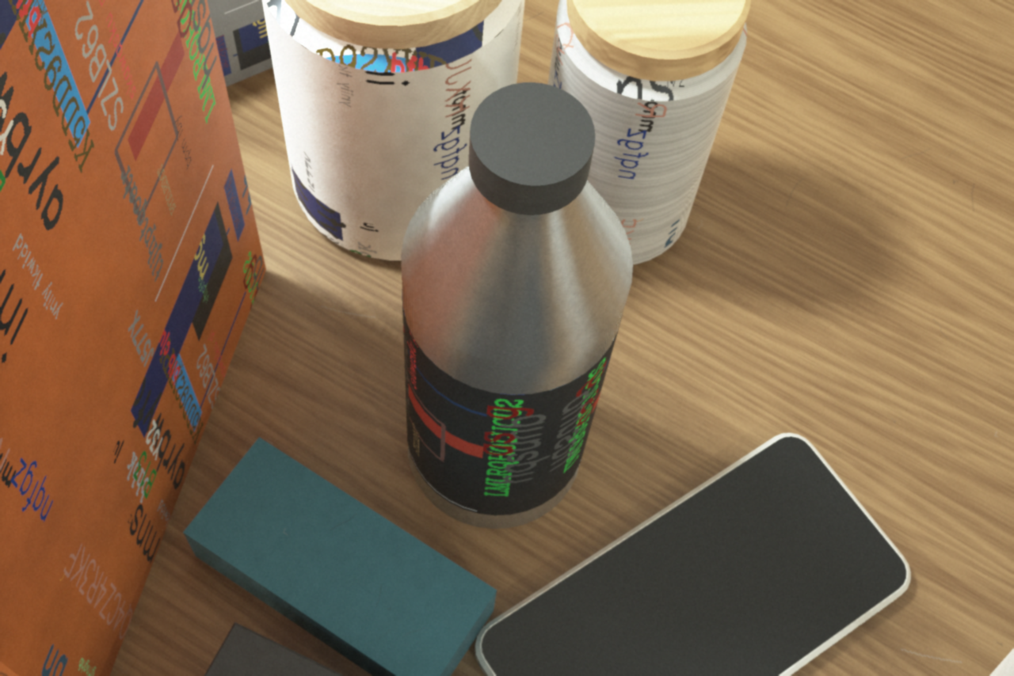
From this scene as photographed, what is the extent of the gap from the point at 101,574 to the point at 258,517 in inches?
2.24

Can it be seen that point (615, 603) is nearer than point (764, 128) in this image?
Yes

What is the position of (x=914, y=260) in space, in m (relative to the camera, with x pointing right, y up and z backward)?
(0.167, 0.032, -0.537)

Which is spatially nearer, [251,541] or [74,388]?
[74,388]

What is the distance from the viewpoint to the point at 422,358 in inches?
14.92

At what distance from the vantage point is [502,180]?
0.308 m

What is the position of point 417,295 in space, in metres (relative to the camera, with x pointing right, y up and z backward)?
(-0.024, 0.012, -0.357)

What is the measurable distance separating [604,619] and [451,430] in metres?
0.099

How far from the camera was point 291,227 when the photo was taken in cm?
52.8

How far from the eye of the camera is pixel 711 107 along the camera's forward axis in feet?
1.449

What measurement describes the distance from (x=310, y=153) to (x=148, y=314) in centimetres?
10.4

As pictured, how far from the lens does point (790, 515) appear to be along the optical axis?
0.476 meters

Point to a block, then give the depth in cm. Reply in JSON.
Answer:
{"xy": [339, 568], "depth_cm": 43.9}

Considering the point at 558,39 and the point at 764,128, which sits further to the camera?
the point at 764,128

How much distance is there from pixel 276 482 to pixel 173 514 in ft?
0.156

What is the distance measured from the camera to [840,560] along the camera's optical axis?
46.9cm

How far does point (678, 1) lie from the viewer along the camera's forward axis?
41.9cm

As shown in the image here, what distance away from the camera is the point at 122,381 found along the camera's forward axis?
386 millimetres
